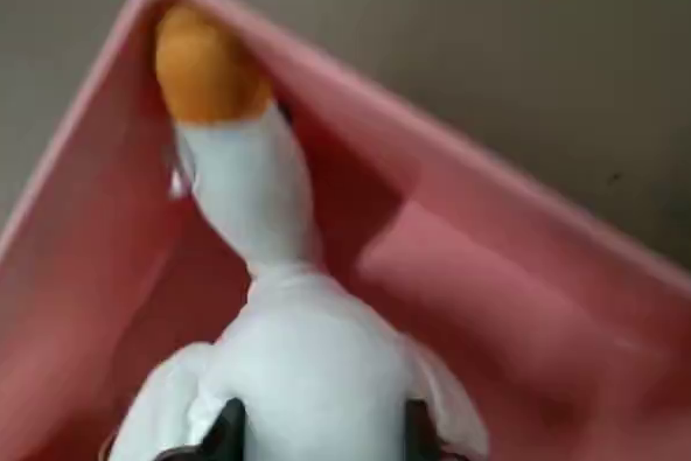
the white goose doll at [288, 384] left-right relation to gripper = left
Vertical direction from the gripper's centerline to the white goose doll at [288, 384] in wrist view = up
